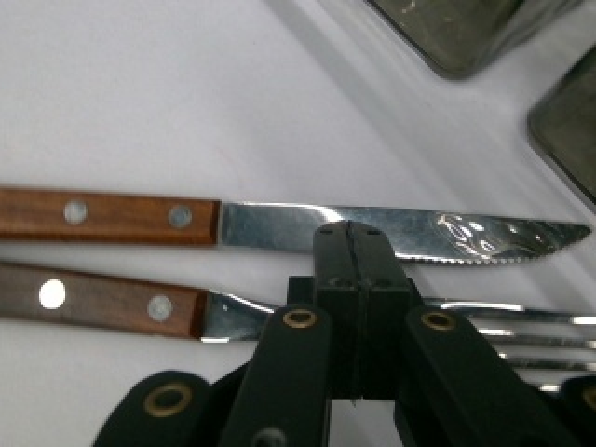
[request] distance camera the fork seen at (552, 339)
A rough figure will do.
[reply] 11 cm.
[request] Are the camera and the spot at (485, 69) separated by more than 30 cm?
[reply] no
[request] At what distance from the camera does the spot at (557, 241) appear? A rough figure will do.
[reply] 11 cm from the camera.
